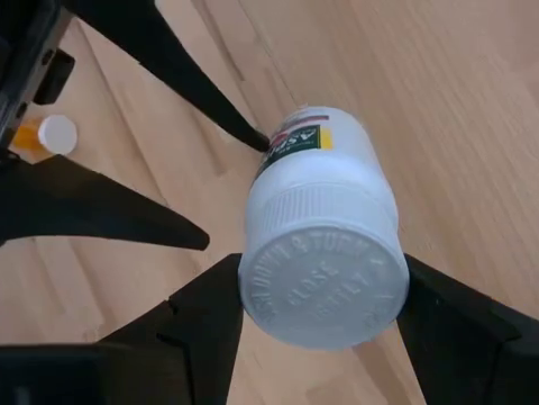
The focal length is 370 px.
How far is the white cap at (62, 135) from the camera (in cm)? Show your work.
Actual size ≈ 4.1 cm
Endpoints: (38, 135), (76, 135)
Apparent size = 76 − 38 = 38 px
Depth = focal length × actual size ÷ apparent size = 370 × 4.1 ÷ 38 = 39.9 cm
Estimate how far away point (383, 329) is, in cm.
9.4
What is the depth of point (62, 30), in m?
0.120
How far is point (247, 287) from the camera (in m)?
0.090
